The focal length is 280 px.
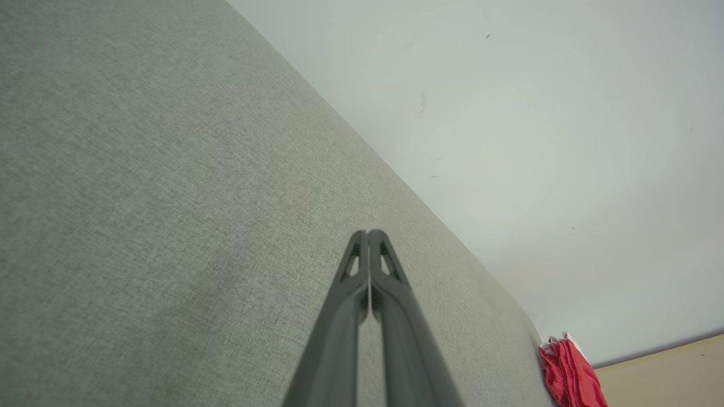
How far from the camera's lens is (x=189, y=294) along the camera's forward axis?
134 mm

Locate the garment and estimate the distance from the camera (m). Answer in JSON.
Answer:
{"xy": [572, 376], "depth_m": 0.455}

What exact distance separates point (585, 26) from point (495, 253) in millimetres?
583

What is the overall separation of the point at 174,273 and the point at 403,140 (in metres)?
0.569

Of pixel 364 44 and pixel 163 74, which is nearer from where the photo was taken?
pixel 163 74

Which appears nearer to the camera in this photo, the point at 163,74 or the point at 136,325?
the point at 136,325

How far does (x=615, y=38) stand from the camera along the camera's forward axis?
482 mm

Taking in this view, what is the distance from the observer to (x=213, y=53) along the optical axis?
0.240 m

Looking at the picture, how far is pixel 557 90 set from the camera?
0.549 m

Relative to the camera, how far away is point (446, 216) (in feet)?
2.507

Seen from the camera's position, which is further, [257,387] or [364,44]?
[364,44]

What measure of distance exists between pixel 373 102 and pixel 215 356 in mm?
552

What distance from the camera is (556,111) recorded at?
0.573 metres

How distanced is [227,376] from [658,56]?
0.796 meters

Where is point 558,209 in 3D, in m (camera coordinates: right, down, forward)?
(0.502, 0.015, 0.718)

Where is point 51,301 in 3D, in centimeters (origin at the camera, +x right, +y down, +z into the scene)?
(-11.6, 3.7, 9.9)

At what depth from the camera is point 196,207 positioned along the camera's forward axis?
0.510 ft

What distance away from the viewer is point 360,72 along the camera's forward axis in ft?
1.837
